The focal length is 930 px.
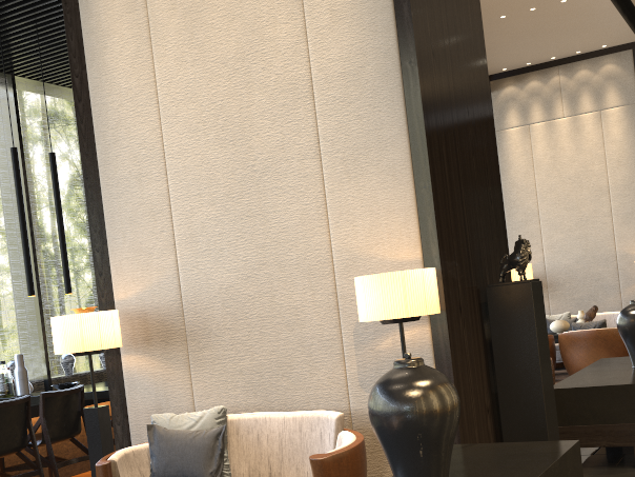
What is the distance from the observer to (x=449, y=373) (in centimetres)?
448

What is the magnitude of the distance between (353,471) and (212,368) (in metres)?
1.27

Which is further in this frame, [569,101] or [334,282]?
[569,101]

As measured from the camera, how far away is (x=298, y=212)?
4.88 m

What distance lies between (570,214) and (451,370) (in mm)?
9093

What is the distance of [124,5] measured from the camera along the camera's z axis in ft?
17.7

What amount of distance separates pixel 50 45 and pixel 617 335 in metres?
6.72

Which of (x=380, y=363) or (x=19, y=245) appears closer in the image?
(x=380, y=363)

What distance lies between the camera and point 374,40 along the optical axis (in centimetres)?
470

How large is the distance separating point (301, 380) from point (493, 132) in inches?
76.7

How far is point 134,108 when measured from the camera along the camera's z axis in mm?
5350

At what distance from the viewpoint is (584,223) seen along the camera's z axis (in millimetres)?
12967

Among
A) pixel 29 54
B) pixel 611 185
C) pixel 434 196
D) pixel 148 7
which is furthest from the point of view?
pixel 611 185

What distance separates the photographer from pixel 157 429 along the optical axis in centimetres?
469

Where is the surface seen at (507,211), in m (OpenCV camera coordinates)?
(2.69, -0.38, 13.45)

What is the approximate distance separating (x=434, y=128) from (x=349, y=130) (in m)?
0.42

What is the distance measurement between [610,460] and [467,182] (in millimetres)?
2217

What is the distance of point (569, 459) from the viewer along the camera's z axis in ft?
12.1

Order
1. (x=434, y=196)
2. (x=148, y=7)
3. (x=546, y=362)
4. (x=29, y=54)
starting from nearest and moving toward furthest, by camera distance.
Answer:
(x=434, y=196), (x=546, y=362), (x=148, y=7), (x=29, y=54)

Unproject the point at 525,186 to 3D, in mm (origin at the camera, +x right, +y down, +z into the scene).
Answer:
(2911, -709, 13340)

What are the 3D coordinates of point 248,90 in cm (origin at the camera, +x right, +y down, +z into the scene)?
(-37, -78, 502)

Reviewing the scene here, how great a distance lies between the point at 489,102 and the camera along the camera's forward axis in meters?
5.66

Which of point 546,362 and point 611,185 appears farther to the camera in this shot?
point 611,185
